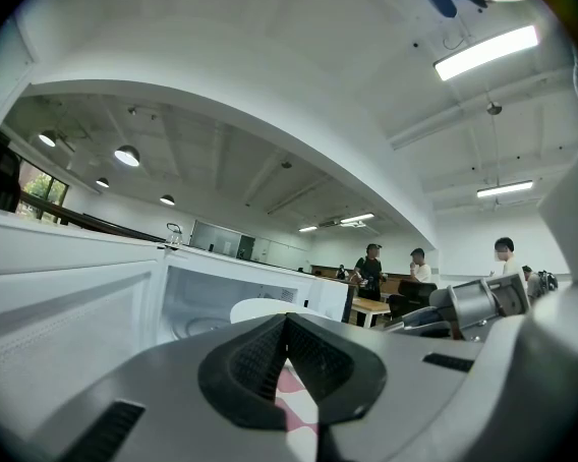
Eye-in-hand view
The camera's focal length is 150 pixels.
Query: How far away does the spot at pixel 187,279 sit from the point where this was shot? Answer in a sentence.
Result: Measured from the camera, the spot at pixel 187,279 is 0.43 m away.
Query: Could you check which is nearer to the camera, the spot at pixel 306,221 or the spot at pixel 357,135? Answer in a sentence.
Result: Of the two, the spot at pixel 306,221 and the spot at pixel 357,135, the one nearest the camera is the spot at pixel 357,135.
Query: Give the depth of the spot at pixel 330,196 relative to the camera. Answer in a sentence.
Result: The depth of the spot at pixel 330,196 is 4.62 m.
